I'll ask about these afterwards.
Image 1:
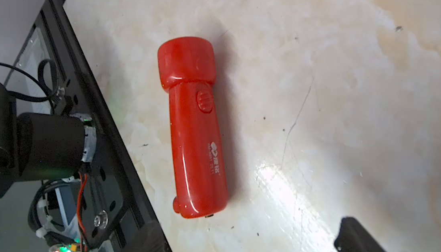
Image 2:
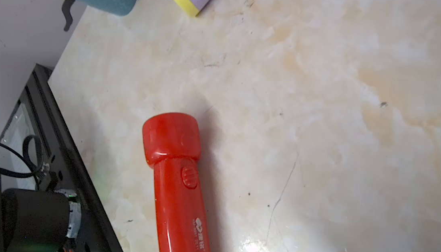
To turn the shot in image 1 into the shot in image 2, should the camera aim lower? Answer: no
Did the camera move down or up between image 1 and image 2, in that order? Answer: up
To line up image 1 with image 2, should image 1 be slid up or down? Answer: down
